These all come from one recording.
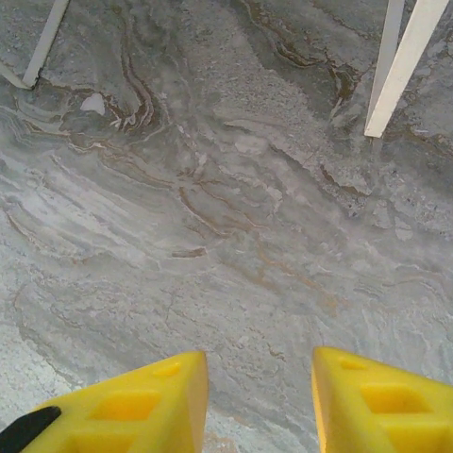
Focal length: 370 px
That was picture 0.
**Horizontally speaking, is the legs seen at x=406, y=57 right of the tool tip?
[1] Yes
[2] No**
[1] Yes

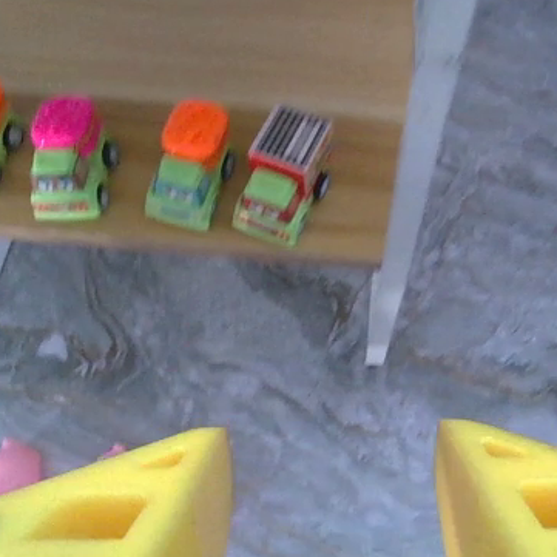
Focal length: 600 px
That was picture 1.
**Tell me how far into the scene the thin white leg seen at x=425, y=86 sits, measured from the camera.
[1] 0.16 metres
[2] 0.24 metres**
[1] 0.16 metres

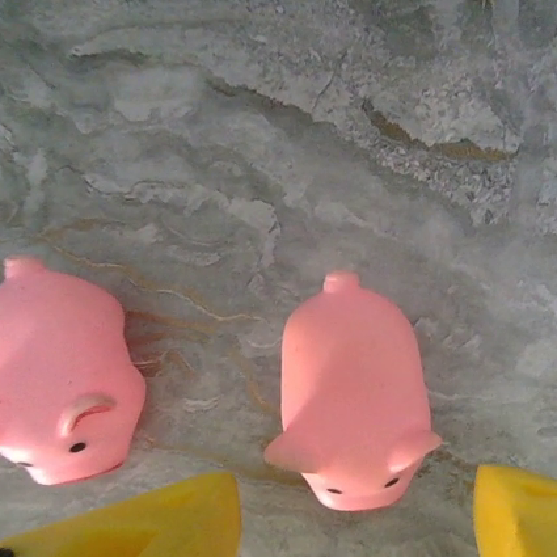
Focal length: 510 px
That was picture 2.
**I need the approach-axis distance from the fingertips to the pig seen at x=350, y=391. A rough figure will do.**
0.01 metres

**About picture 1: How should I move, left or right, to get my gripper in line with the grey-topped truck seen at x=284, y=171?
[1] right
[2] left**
[2] left

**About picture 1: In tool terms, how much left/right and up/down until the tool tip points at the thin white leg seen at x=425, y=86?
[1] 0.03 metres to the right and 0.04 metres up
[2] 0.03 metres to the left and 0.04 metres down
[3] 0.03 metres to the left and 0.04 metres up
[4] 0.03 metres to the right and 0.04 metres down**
[1] 0.03 metres to the right and 0.04 metres up

